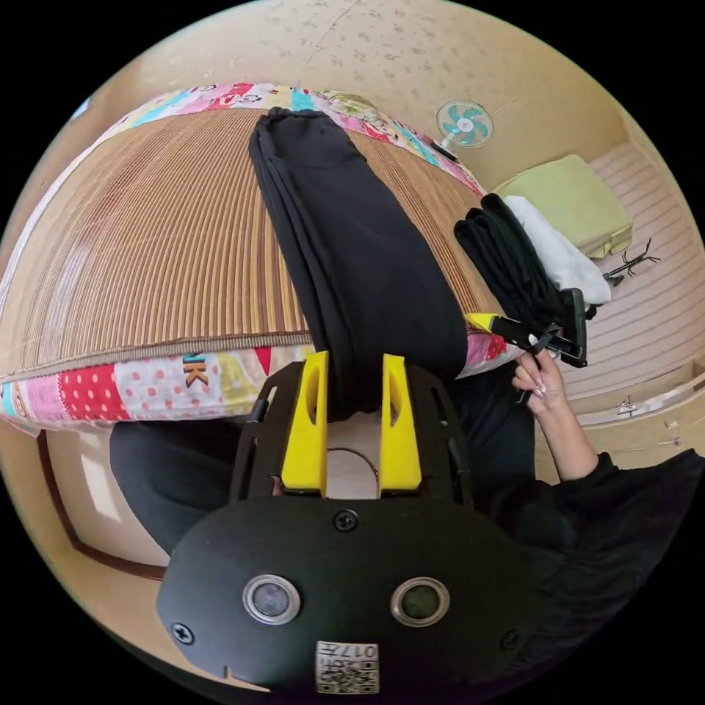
Question: Please tell me the depth of the point at 197,240 as seen from the camera. Give it in millimeters. Just the number.
Answer: 194

Question: how far is the point at 243,244 from the point at 541,319 in real life
Give it in millimeters. Just the number.
Answer: 700

Question: What depth does the camera see the point at 243,244 at in millimeters? Just the number.
Answer: 221

Question: Need to know the nearer one: the point at 220,397 or the point at 468,275.
Answer: point at 220,397

Question: Could you estimate how far the point at 541,319 is from the camera in millimeters? Just the number.
Answer: 438

